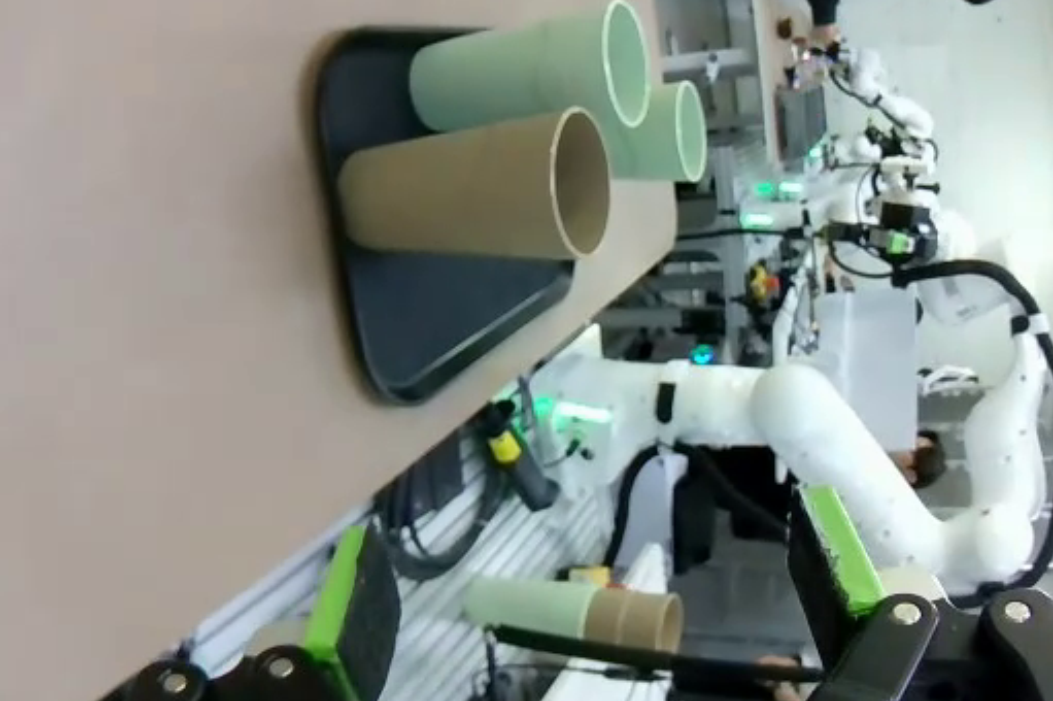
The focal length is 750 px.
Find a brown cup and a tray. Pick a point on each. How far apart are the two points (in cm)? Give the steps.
Brown cup: pixel (479, 182), depth ≈ 40.8 cm
Tray: pixel (452, 320), depth ≈ 58.4 cm
Gap in the image plane ≈ 10.1 cm
Depth gap = 58.4 − 40.8 = 17.6 cm
Total distance = √(gap in the image plane² + depth gap²) = √(10.1² + 17.6²) = 20.3 cm
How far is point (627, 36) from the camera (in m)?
0.52
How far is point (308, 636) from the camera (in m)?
0.10
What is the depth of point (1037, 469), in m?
0.86
